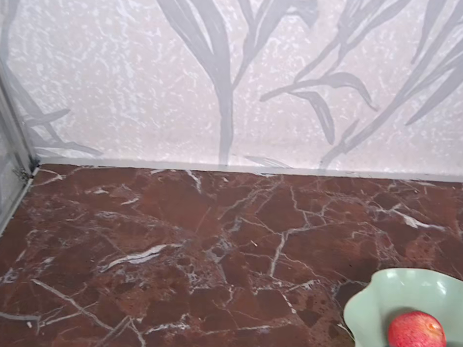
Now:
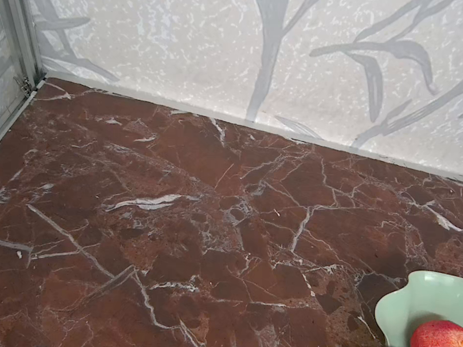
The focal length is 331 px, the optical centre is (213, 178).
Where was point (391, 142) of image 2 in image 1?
[353, 158]
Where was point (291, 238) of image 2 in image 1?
[269, 264]
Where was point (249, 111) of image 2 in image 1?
[221, 157]
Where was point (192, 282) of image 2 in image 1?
[182, 321]
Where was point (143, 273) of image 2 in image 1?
[138, 321]
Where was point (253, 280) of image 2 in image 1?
[238, 309]
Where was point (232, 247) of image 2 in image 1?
[216, 282]
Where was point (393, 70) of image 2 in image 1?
[335, 98]
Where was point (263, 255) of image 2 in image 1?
[245, 284]
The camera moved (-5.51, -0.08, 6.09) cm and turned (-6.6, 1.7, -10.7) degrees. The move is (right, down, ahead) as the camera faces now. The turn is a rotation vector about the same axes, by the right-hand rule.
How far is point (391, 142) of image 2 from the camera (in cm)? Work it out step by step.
Same point in image 1: (353, 158)
Lens distortion: small
Corrected for the turn = (353, 158) rotated by (6.6, -1.7, 10.7) degrees = (348, 146)
Shift in x = 348 - 391 = -43 px
Pixels from centre = 348 - 213 = 135 px
Depth = (focal length × move right - pixels from centre × move ahead) / shift = (331 × (-5.51) - 135 × 6.09) / (-43) = (-1823.81 - 822.15) / (-43) = -2645.96 / (-43) = 61.5 cm
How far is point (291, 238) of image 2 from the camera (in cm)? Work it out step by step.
Same point in image 1: (269, 264)
Lens distortion: small, but non-square pixels can throw off triangulation
Depth ≈ 44.8 cm
